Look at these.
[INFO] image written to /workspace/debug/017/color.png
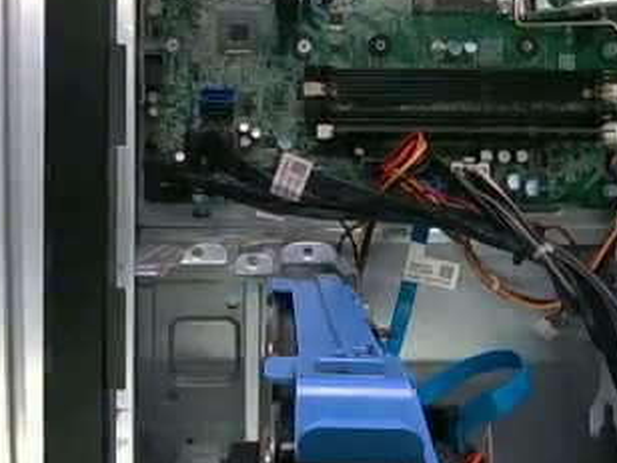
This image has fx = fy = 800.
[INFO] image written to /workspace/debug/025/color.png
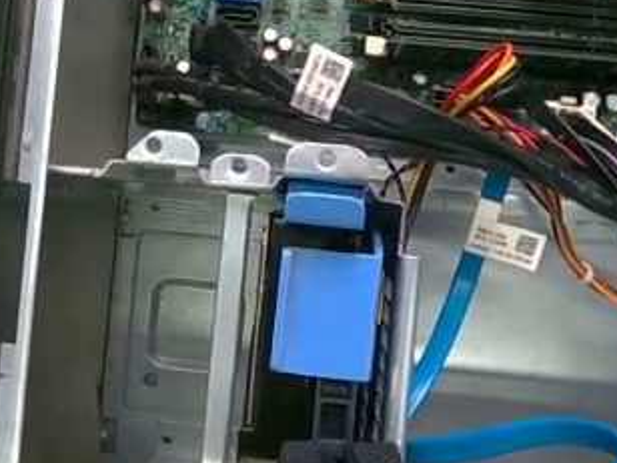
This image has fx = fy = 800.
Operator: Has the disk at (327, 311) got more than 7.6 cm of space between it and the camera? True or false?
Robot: True.
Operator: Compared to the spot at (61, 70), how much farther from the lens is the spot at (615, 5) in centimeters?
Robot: 13.4 cm.
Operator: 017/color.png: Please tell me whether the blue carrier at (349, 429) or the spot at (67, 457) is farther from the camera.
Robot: The spot at (67, 457).
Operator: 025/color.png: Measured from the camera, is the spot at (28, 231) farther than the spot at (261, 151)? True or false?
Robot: False.
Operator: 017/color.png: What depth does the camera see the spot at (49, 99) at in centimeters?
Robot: 24.0 cm.
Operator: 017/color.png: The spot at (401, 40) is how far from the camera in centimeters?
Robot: 40.3 cm.
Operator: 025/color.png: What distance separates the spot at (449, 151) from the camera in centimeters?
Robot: 24.0 cm.
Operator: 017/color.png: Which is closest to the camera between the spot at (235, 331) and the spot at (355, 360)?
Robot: The spot at (355, 360).
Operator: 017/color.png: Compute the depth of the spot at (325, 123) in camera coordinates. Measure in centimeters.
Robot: 38.7 cm.
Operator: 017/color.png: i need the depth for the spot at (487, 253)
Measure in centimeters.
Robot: 42.1 cm.
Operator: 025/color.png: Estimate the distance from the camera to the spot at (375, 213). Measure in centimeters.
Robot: 17.4 cm.
